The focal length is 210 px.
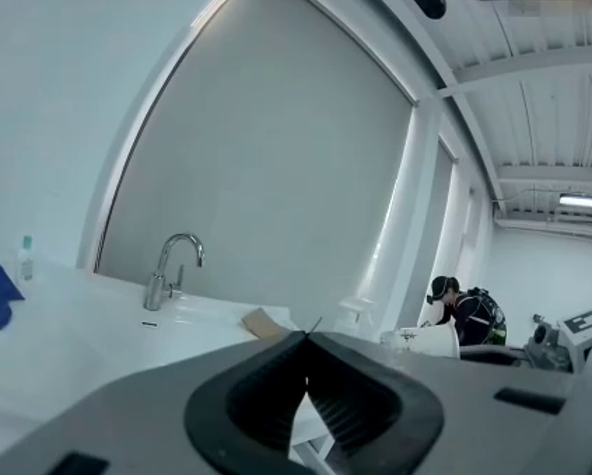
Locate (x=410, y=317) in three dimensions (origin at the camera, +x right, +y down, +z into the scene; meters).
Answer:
(1.184, 0.839, 1.950)

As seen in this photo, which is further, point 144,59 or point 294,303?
point 294,303

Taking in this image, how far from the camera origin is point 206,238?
2.803ft

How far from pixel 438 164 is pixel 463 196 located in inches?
21.12

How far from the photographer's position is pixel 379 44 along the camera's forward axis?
114.6cm

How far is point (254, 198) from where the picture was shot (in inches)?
37.10

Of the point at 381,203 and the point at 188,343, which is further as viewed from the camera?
the point at 381,203

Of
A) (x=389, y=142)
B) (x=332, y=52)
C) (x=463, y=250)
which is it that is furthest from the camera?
(x=463, y=250)

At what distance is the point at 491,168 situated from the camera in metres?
2.110

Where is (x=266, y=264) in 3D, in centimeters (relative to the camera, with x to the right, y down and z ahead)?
(-14.4, 13.1, 102.4)

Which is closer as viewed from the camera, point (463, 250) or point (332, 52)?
point (332, 52)

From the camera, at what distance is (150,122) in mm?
665

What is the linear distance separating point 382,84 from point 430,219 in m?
1.348

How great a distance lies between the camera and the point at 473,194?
2473 mm

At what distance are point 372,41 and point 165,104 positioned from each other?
4.870 feet

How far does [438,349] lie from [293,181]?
3.173ft

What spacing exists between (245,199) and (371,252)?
98.4cm

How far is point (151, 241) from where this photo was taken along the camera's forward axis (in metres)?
0.739

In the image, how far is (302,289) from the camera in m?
1.171

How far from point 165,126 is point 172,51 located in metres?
0.308

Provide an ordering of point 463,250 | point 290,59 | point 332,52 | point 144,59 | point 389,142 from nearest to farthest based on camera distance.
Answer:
point 144,59 < point 290,59 < point 332,52 < point 389,142 < point 463,250

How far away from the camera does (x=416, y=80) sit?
4.427ft

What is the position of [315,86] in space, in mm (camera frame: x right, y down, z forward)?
(104, -847, 1020)
